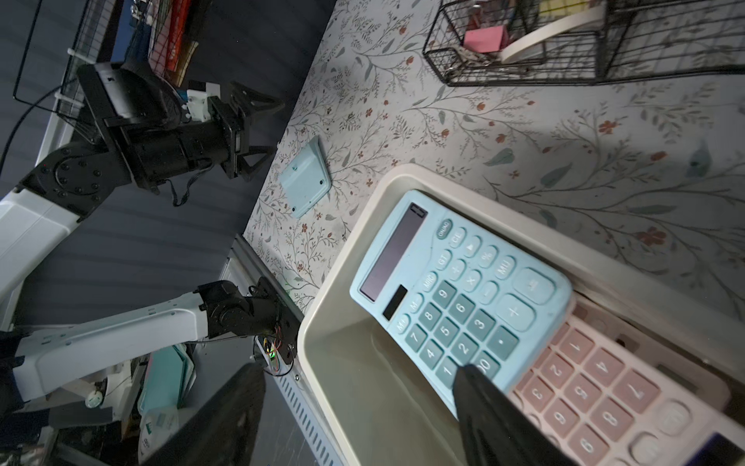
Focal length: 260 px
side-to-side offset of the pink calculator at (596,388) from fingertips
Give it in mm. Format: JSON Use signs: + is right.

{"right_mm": 150}

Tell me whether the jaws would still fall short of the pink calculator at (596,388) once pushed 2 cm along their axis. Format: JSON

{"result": true}

